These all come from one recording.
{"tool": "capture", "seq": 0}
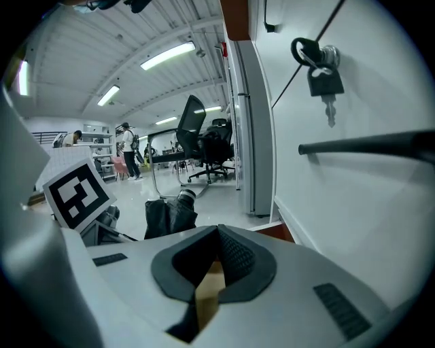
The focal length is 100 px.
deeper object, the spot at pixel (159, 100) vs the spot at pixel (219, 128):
the spot at pixel (159, 100)
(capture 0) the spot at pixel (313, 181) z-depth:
0.08 metres
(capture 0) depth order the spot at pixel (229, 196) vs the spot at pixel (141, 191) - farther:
the spot at pixel (141, 191)
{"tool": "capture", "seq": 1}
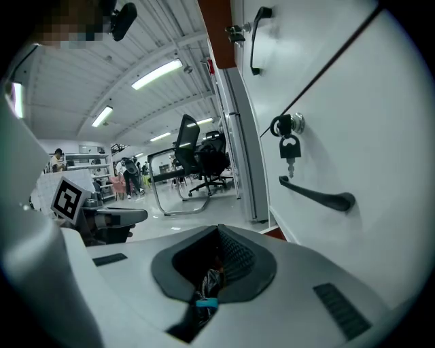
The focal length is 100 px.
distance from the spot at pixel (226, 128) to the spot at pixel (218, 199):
0.83 metres
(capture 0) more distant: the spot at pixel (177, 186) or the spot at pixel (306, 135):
the spot at pixel (177, 186)
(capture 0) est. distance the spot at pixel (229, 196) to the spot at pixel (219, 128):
1.44 metres
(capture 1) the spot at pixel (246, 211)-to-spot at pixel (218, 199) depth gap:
0.68 metres
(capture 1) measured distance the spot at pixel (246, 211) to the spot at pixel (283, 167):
0.48 metres
